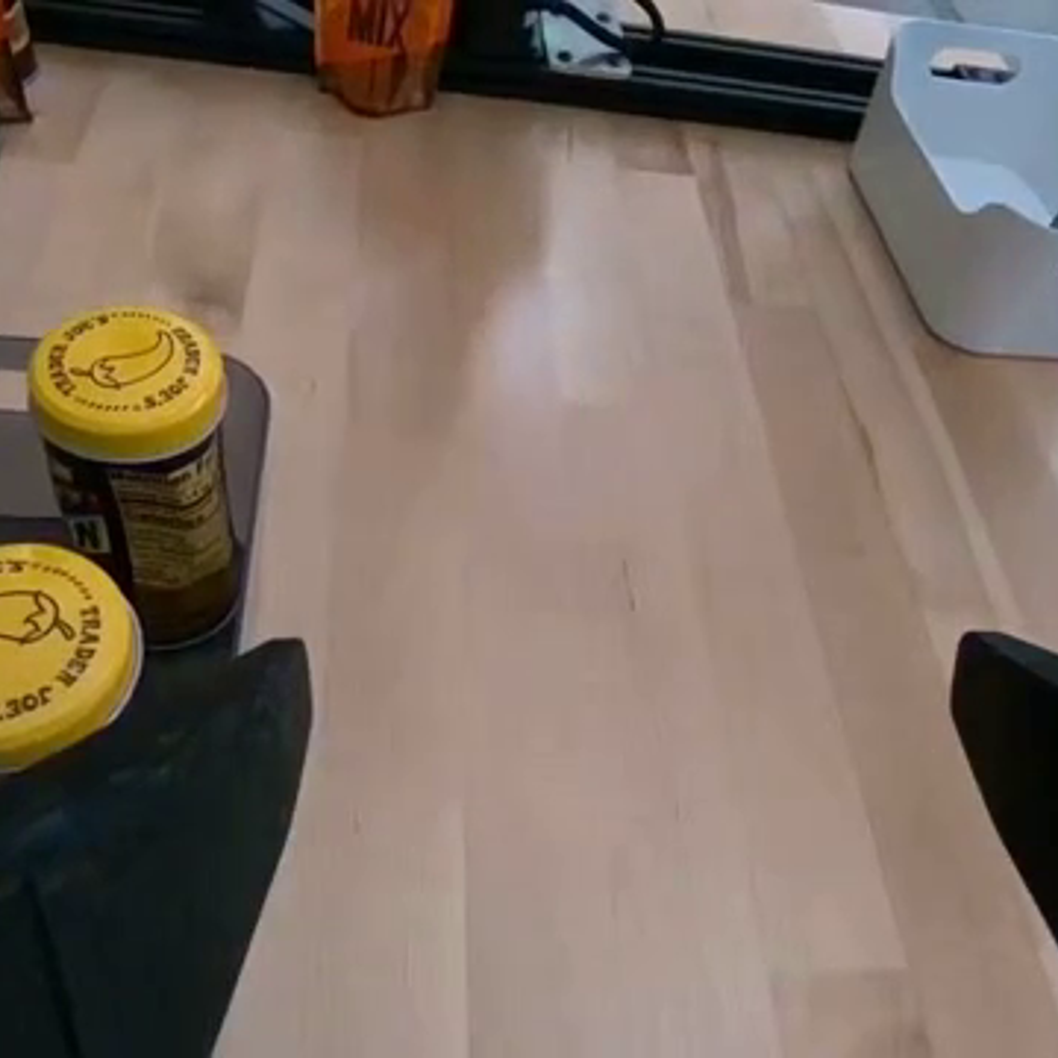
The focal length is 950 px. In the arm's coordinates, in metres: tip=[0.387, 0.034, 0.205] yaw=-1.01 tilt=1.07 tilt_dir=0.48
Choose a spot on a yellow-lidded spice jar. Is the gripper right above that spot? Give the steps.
Yellow-lidded spice jar: pixel (130, 365)
Where the gripper would land: below the picture
Gap right in the picture ≈ -0.103 m
Gap up in the picture ≈ 0.132 m
Picture right, in the arm's axes = (cos(yaw), sin(yaw)) = (cos(-1.01), sin(-1.01)) = (0.532, -0.847)
Picture up, in the arm's axes = (-sin(yaw), cos(yaw)) = (0.847, 0.532)
Move = gap right × picture right + gap up × picture up = -0.103 × (0.532, -0.847) + 0.132 × (0.847, 0.532) = (0.057, 0.157) m
Goal = tip + move = (0.387, 0.034) + (0.057, 0.157) = (0.444, 0.191) m
Length of the move = √(0.057² + 0.157²) = 0.167 m
Lined up (within 0.02 m)? 0.167 ≥ 0.02, so no
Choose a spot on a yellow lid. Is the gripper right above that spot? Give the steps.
Yellow lid: pixel (13, 630)
Where the gripper would land: below the picture
Gap right in the picture ≈ -0.106 m
Gap up in the picture ≈ 0.053 m
Picture right, in the arm's axes = (cos(yaw), sin(yaw)) = (cos(-1.01), sin(-1.01)) = (0.532, -0.847)
Picture up, in the arm's axes = (-sin(yaw), cos(yaw)) = (0.847, 0.532)
Move = gap right × picture right + gap up × picture up = -0.106 × (0.532, -0.847) + 0.053 × (0.847, 0.532) = (-0.012, 0.118) m
Goal = tip + move = (0.387, 0.034) + (-0.012, 0.118) = (0.375, 0.152) m
Length of the move = √((-0.012)² + 0.118²) = 0.119 m
Lined up (within 0.02 m)? 0.119 ≥ 0.02, so no
